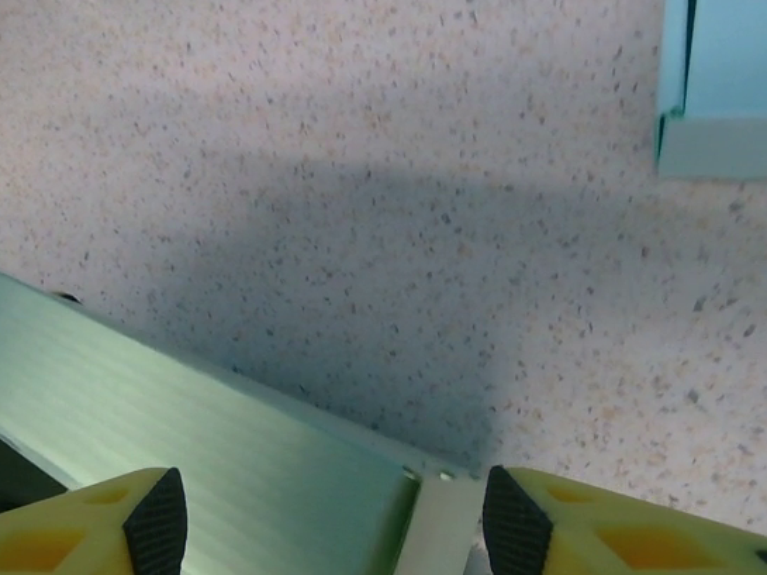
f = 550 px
In which lateral direction, left or right, does the small light blue box near (717, 52) sit relative to the gripper?
Right.
Is the small light blue box near (717, 52) beyond where the jaws end up after a 53 millimeters advance along their pointing direction? Yes or no?
Yes.
